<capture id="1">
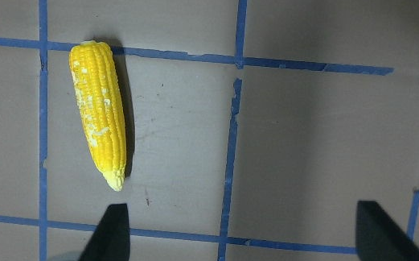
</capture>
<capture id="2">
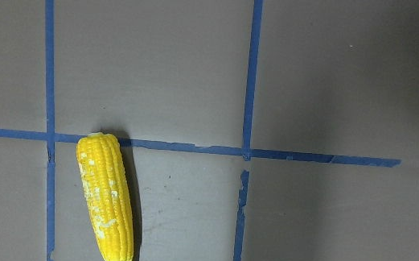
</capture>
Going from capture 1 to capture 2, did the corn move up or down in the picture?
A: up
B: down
B

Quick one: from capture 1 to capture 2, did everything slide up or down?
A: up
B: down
B

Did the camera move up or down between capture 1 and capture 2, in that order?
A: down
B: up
B

